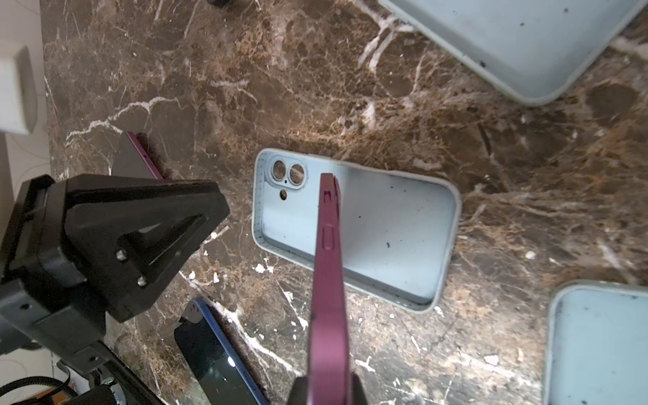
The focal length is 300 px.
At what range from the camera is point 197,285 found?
0.311 m

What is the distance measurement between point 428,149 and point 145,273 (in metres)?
0.177

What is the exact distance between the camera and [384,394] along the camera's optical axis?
0.649 ft

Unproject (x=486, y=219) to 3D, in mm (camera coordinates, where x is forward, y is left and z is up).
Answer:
(159, -86, -9)

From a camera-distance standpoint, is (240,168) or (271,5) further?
(240,168)

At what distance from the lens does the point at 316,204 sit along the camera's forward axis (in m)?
0.218

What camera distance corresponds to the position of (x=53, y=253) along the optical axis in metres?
0.135

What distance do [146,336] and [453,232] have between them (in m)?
0.396

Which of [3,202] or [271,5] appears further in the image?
[271,5]

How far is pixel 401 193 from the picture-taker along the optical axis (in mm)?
183

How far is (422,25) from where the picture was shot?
16.2 centimetres

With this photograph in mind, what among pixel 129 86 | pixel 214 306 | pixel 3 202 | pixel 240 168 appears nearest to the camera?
pixel 3 202

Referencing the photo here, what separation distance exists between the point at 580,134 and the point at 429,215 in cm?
7.6

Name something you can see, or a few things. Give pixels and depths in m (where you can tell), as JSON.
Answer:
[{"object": "phone", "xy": [328, 256]}, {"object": "case", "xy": [387, 232], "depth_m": 0.190}]

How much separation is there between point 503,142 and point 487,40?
47 mm

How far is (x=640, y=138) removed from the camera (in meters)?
0.125

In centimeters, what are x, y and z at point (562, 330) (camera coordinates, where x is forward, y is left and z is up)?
(14.1, -11.6, -5.8)

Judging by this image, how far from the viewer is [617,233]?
0.427 ft
